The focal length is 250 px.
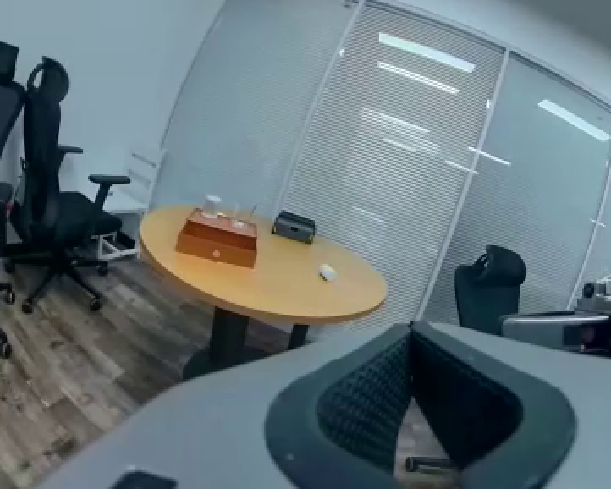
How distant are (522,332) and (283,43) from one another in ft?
6.688

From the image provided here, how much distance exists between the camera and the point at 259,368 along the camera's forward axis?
0.087 meters

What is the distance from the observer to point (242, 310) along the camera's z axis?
0.648 m

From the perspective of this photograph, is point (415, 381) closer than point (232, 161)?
Yes

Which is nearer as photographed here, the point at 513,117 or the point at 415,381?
the point at 415,381

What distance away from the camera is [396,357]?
0.100 metres

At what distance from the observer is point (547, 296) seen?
1.256 m

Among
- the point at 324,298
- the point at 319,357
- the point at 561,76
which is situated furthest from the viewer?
the point at 561,76

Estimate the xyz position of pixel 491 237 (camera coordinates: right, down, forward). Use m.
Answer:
(1.141, 0.001, 1.319)

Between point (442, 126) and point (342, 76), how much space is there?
2.410ft

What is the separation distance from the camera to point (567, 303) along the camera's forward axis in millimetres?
1209

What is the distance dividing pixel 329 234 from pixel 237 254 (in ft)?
2.890

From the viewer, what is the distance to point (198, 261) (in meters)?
0.791

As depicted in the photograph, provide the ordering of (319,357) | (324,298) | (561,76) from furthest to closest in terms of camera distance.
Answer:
(561,76) > (324,298) > (319,357)

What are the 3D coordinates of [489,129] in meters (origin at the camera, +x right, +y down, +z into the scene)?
(1.116, -0.706, 1.189)

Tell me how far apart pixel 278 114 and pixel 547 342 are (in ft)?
5.853

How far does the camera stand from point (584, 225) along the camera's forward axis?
1070mm

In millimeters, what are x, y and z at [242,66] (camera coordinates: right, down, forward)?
(-535, -1223, 1640)

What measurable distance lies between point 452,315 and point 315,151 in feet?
4.598

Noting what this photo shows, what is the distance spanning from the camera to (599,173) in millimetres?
950

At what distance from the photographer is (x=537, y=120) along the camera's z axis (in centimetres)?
106.0

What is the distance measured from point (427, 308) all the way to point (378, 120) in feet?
4.137
